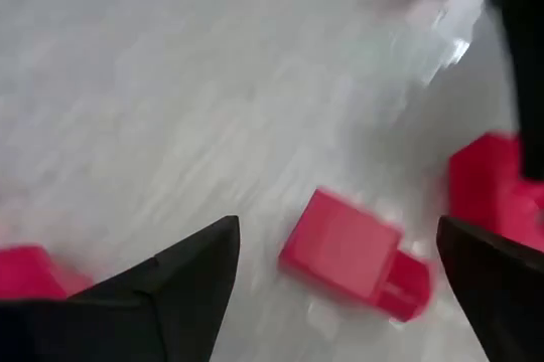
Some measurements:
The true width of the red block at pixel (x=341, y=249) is 3 cm.
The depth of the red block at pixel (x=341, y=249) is 12 cm.
